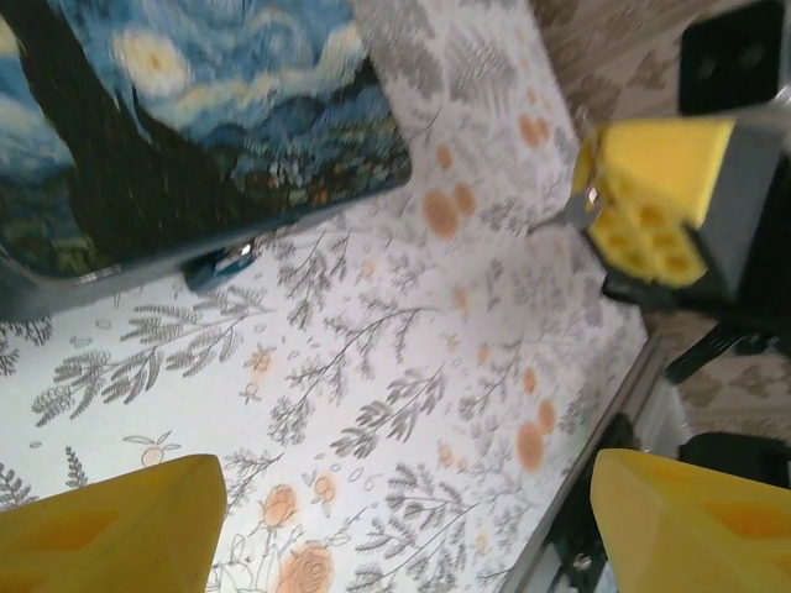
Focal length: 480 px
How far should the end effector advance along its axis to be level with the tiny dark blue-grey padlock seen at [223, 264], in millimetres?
about 118 mm
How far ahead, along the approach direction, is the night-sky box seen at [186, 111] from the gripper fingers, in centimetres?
about 10.0 cm
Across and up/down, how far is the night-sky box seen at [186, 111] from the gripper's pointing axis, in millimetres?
73 mm left, 58 mm up
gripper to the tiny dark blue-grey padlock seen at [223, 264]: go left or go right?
left
